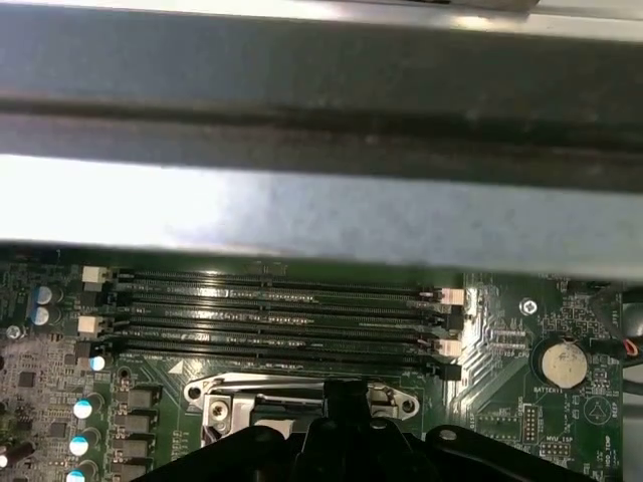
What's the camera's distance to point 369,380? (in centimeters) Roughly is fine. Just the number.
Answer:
17
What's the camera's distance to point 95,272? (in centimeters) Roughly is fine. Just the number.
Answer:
16
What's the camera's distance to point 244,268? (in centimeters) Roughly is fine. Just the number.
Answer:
18
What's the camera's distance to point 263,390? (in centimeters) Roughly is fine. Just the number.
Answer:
17
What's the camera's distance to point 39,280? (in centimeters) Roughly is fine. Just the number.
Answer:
18
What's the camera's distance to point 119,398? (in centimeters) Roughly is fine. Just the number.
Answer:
17
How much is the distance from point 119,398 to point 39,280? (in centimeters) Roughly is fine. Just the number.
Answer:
6
